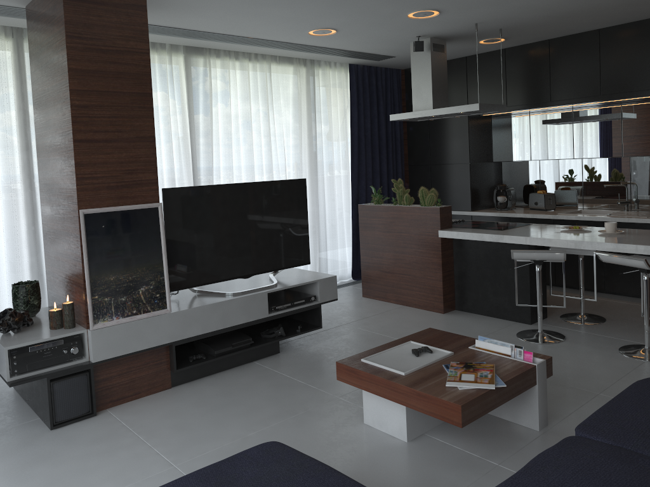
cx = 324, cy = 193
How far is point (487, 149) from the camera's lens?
673 cm

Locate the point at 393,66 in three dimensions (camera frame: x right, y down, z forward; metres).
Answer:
(0.84, -1.56, 6.88)

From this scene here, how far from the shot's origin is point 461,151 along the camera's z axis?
21.6ft

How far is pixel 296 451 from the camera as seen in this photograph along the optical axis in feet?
7.16

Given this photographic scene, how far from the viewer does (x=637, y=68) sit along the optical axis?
16.7 feet

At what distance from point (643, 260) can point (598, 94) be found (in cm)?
236

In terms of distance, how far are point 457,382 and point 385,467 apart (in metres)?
0.51

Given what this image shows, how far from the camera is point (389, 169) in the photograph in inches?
277

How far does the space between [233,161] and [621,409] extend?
4136mm

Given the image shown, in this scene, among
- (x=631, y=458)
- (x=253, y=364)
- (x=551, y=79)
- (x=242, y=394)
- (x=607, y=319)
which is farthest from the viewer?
(x=551, y=79)

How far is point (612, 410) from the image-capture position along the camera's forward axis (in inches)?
93.1

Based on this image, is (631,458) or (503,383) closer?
(631,458)

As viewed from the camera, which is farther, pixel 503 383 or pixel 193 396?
pixel 193 396

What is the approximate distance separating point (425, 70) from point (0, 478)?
4.50 metres

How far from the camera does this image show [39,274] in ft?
14.7

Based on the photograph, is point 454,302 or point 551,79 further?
point 551,79

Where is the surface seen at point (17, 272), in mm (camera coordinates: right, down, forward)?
(-2390, 613, 4358)

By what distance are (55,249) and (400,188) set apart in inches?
121

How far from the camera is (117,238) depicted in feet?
11.1

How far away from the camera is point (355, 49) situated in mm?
5754

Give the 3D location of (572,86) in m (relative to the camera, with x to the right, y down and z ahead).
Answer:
(2.45, -1.06, 5.54)

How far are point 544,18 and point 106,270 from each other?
400 centimetres

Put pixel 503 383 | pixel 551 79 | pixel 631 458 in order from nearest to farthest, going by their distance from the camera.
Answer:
pixel 631 458 → pixel 503 383 → pixel 551 79
